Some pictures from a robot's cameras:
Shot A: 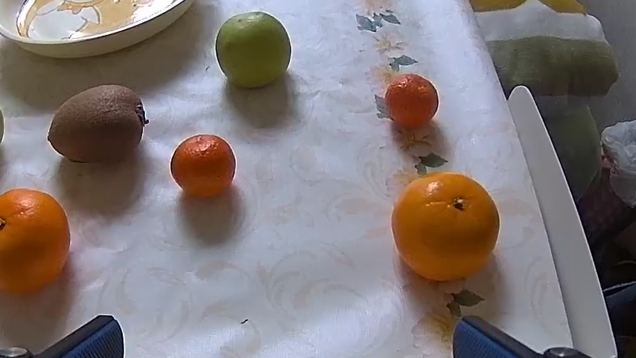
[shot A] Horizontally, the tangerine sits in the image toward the left.
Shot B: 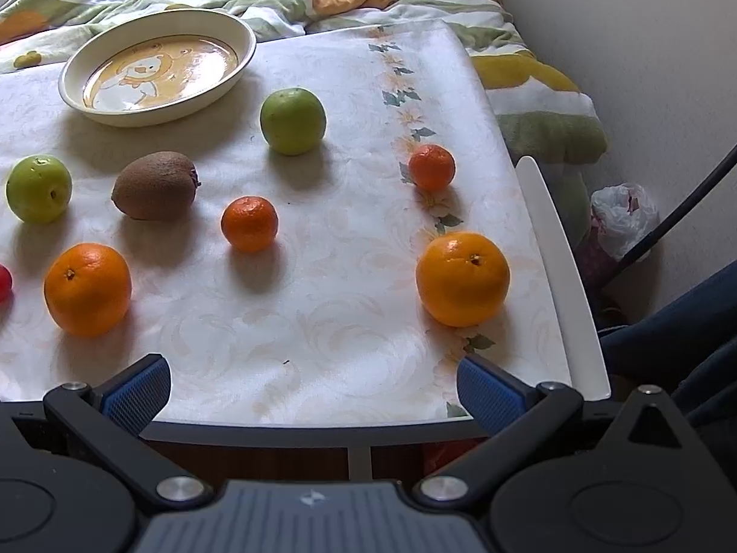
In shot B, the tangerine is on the left.
